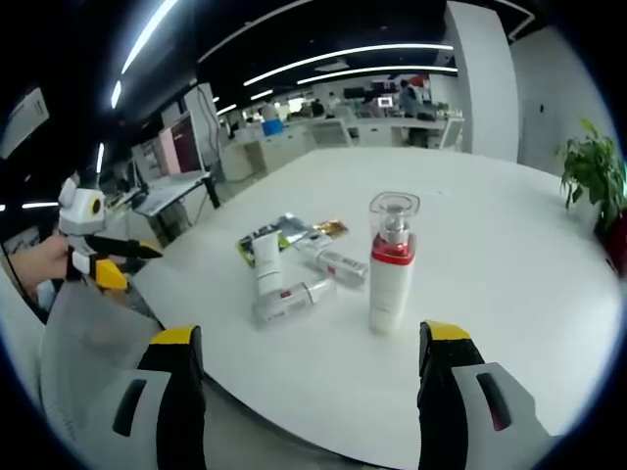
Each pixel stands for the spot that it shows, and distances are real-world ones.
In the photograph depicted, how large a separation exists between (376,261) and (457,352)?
11.3 cm

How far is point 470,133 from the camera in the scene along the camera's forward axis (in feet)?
5.702

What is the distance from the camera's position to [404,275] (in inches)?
6.47

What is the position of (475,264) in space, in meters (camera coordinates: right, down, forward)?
(0.280, 0.048, 0.266)

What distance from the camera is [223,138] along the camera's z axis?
12.370ft

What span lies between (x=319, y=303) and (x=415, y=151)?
3.097 ft

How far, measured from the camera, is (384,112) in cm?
368.2

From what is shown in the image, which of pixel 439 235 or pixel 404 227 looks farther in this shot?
pixel 439 235

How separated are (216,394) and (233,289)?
192 mm

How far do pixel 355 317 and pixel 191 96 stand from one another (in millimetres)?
4819

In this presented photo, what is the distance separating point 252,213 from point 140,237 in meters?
1.615

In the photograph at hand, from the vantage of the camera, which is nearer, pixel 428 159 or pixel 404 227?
pixel 404 227

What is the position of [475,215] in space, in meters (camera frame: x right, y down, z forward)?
(0.387, -0.048, 0.370)

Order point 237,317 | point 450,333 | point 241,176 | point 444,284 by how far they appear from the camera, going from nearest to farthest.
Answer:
1. point 450,333
2. point 444,284
3. point 237,317
4. point 241,176

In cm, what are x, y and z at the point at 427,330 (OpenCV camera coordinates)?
(6.0, 4.8, 8.6)

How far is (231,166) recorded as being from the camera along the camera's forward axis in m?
3.552

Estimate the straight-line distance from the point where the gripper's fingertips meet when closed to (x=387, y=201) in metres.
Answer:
0.103

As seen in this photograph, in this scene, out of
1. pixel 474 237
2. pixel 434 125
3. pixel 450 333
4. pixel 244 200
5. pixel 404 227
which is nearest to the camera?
pixel 450 333

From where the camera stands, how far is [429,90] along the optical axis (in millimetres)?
3497

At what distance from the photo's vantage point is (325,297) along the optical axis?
297mm

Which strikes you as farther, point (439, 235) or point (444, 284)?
point (439, 235)

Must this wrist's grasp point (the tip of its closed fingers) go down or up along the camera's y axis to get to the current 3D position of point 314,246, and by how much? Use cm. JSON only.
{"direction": "up", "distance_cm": 3.7}

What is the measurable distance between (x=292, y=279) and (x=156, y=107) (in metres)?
0.742

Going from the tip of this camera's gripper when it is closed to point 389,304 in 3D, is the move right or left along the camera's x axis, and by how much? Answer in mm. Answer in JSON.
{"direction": "right", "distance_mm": 69}

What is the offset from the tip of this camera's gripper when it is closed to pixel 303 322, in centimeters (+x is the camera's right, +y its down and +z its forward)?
(-2.0, 6.2, 14.0)

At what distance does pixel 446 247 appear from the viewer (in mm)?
320

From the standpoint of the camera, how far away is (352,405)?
0.160m
